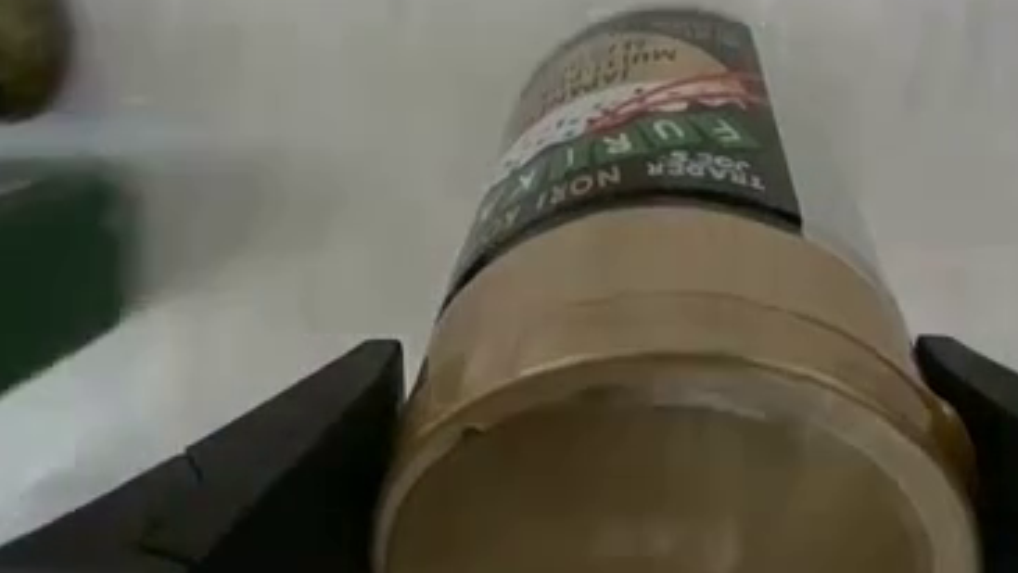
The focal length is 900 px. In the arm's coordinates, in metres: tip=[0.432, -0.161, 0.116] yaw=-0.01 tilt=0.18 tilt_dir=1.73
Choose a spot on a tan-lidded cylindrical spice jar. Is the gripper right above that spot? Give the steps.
Tan-lidded cylindrical spice jar: pixel (655, 440)
Where the gripper would land: (655, 379)
Error right in the picture ≈ -0.001 m
Error up in the picture ≈ 0.005 m (measured in the arm's xy plane; from this camera angle, the point appears below the landing spot)
Picture right, in the arm's axes = (cos(yaw), sin(yaw)) = (cos(-0.01), sin(-0.01)) = (1.000, -0.010)
Picture up, in the arm's axes = (-sin(yaw), cos(yaw)) = (0.010, 1.000)
Move = error right × picture right + error up × picture up = -0.001 × (1.000, -0.010) + 0.005 × (0.010, 1.000) = (-0.001, 0.005) m
Goal = tip + move = (0.432, -0.161) + (-0.001, 0.005) = (0.431, -0.156) m
Distance to move = √((-0.001)² + 0.005²) = 0.005 m
Lined up (within 0.02 m)? 0.005 < 0.02, so yes
